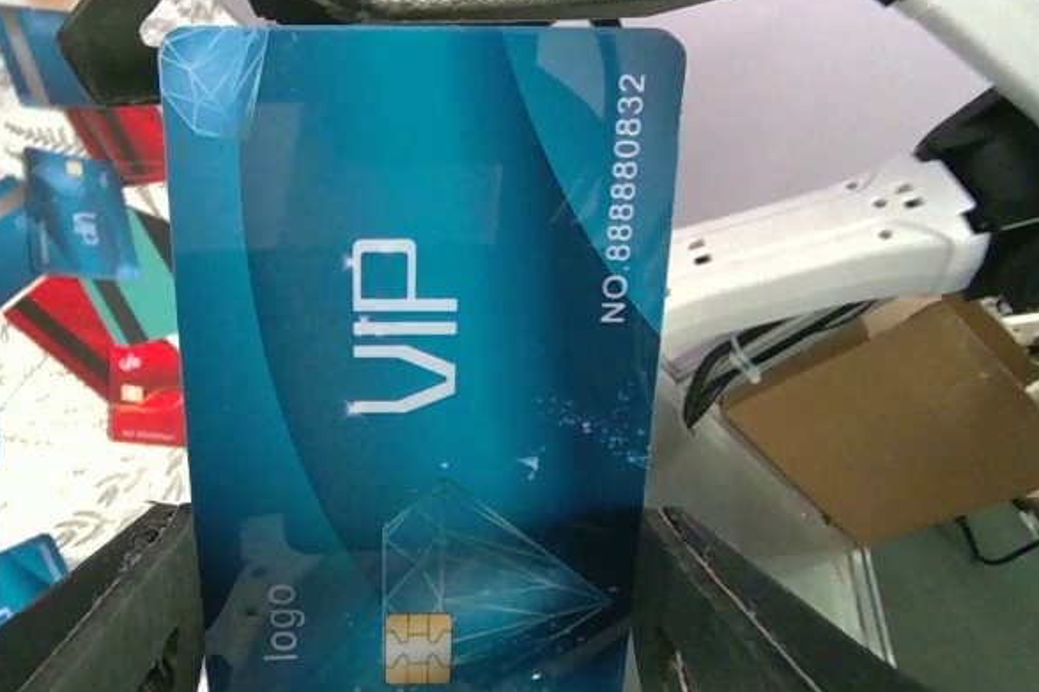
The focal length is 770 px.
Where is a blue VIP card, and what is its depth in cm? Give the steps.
Location: (422, 170)
Edges: (183, 361), (657, 361)
Apparent size = 657 − 183 = 474 px
Physical size ≈ 5.3 cm
Distance = focal length × physical size / apparent size = 770 × 5.3 / 474 = 8.6 cm
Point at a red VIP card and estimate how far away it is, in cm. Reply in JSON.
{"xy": [146, 365], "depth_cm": 40.3}
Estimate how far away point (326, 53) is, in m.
0.077
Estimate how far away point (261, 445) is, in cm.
8.7
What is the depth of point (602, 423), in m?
0.088
